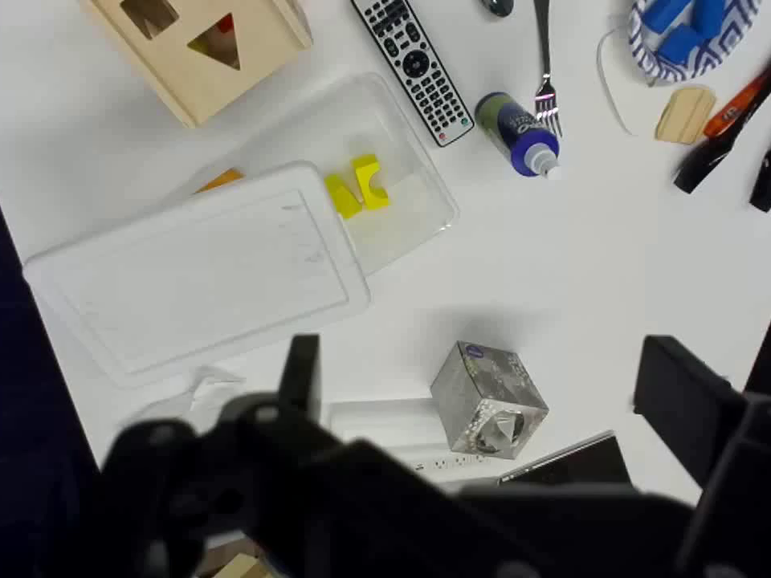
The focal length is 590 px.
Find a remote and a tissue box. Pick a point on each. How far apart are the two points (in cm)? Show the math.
Remote: at (417, 67), depth ≈ 66.0 cm
Tissue box: at (491, 397), depth ≈ 82.3 cm
Offset across the image ≈ 41.7 cm
Depth offset = 82.3 - 66.0 = 16.3 cm
Total distance = sqrt(offset across the image^2 + depth offset^2) = sqrt(41.7^2 + 16.3^2) = 44.8 cm
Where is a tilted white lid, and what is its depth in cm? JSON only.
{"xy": [202, 273], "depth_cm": 65.5}
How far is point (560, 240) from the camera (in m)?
0.850
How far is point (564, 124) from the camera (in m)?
0.747
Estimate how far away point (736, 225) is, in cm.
87.9
